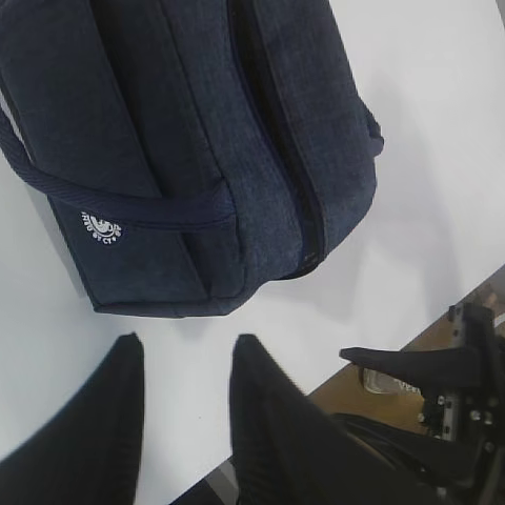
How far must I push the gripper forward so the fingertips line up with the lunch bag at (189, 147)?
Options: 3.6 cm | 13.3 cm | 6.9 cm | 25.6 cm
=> 13.3 cm
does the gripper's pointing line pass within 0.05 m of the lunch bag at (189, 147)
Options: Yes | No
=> Yes
